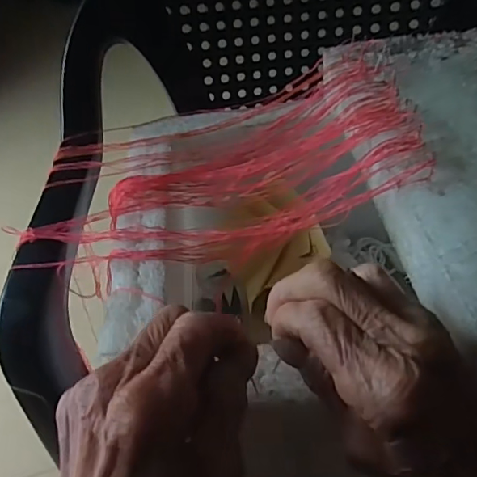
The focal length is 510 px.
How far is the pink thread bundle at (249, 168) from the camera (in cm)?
36.6
